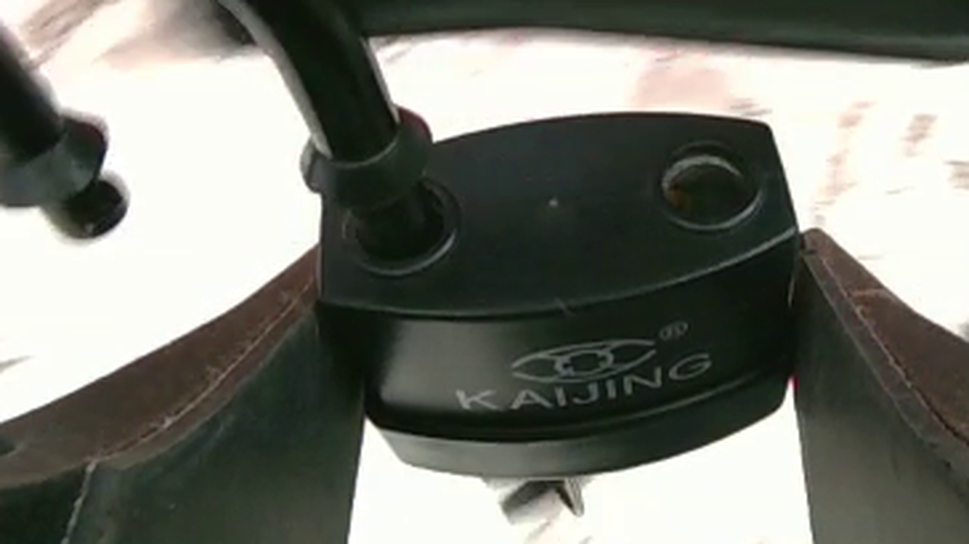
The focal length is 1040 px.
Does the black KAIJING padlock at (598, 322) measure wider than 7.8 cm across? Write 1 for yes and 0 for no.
0
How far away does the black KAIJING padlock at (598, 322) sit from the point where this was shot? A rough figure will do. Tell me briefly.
Depth: 11 cm.
